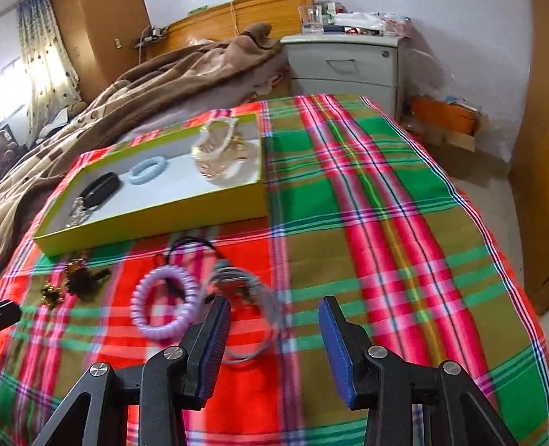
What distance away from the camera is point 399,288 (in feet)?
0.46

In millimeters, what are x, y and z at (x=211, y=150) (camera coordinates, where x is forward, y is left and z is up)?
(232, 60, 69)

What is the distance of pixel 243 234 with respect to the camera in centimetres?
19.2

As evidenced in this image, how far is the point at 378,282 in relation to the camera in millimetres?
146

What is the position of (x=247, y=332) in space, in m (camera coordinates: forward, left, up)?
(0.138, 0.016, -0.062)

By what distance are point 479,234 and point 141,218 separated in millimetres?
267

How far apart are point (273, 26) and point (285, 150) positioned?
118.6 cm

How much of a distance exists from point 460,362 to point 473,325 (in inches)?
1.02

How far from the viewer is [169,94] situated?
606mm

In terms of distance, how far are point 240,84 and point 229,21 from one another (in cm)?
85.4

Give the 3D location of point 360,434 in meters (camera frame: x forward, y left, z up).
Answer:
(0.086, -0.041, -0.099)

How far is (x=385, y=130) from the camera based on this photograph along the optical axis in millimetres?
272

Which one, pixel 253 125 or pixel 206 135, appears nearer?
pixel 206 135

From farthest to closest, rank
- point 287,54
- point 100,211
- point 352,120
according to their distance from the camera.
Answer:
1. point 287,54
2. point 352,120
3. point 100,211

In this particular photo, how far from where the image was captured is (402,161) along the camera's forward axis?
8.91 inches

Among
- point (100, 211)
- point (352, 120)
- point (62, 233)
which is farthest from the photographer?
point (352, 120)

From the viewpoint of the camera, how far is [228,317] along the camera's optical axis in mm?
110

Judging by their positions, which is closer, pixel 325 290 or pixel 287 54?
pixel 325 290

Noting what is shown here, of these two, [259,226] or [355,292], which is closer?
[355,292]

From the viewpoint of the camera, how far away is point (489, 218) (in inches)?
29.89

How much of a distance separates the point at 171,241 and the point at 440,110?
1.06 metres

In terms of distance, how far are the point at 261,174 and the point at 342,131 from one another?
5.78 inches

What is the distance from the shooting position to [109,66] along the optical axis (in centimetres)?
138.5
